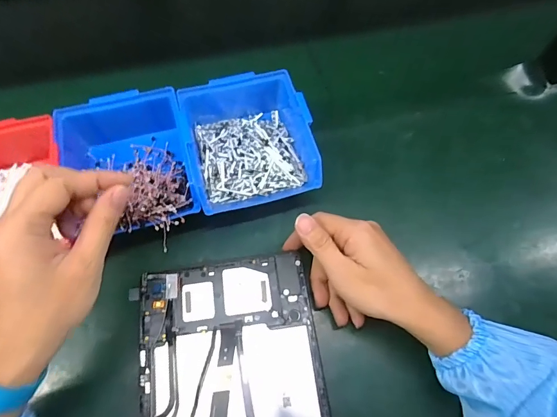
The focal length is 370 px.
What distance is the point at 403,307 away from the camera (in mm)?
298

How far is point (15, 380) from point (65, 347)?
111 millimetres

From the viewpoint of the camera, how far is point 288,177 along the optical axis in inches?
15.43

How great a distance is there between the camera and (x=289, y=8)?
2.328ft

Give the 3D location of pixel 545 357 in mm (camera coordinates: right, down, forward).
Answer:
(199, 111, 277)

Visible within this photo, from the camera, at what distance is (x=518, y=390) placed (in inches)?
10.54

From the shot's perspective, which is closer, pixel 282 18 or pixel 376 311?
pixel 376 311

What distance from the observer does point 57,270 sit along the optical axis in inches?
9.22

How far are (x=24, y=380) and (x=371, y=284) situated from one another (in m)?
0.252

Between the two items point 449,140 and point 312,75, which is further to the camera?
point 312,75

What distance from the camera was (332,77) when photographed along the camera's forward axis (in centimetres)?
50.2

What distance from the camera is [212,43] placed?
0.746 m

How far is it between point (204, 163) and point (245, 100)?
9.3 centimetres

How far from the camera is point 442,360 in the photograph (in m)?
0.305

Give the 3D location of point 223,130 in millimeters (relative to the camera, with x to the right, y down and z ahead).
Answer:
(-64, -91, 425)

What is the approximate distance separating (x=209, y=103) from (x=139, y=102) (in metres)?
0.077

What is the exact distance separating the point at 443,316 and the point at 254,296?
0.161 metres

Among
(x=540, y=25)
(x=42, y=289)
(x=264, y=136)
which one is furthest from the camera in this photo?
(x=540, y=25)

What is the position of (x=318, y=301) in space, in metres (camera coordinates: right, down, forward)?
(0.038, 0.088, 0.349)

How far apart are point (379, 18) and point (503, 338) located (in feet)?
1.997

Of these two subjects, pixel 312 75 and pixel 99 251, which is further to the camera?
pixel 312 75

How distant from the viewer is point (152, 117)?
40.3cm

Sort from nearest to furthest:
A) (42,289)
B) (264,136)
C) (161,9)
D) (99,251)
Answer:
(42,289) → (99,251) → (264,136) → (161,9)
